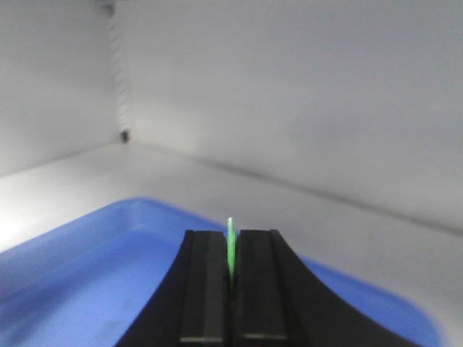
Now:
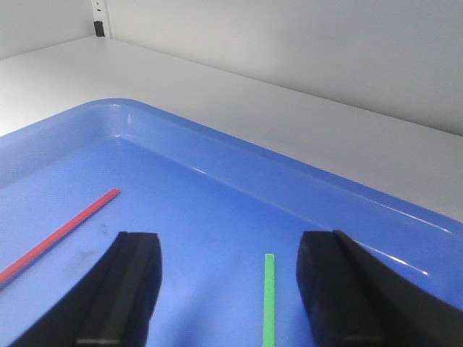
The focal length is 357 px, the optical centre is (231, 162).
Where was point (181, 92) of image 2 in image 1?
[190, 188]
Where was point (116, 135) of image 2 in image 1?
[136, 228]
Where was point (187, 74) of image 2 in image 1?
[195, 172]
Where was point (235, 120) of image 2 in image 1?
[233, 211]
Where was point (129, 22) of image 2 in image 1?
[149, 130]
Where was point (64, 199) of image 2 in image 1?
[95, 281]
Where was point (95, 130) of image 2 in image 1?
[120, 224]
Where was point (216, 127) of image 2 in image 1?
[217, 218]
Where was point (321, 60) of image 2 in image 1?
[303, 160]
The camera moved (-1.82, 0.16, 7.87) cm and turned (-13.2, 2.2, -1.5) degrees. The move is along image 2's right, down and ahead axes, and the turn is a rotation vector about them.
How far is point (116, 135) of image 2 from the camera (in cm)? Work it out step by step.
In image 1: (136, 228)
Lens distortion: small
Without the rotation = (136, 228) rotated by (13.2, -2.2, 1.5) degrees = (122, 143)
Shift in y = 143 - 135 = 8 px, too small to triangulate
Depth: about 31.5 cm
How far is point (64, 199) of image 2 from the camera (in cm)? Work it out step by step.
In image 1: (95, 281)
Lens distortion: small
Without the rotation = (95, 281) rotated by (13.2, -2.2, 1.5) degrees = (84, 192)
Shift in x = 84 - 64 = 20 px
Pixels from centre = 84 - 231 = -147 px
Depth = (focal length * move right - pixels from centre * move ahead) / shift = (357 * (-1.82) - (-147) * 7.87) / 20 = (-649.74 - (-1156.89)) / 20 = 507.15 / 20 = 25.4 cm
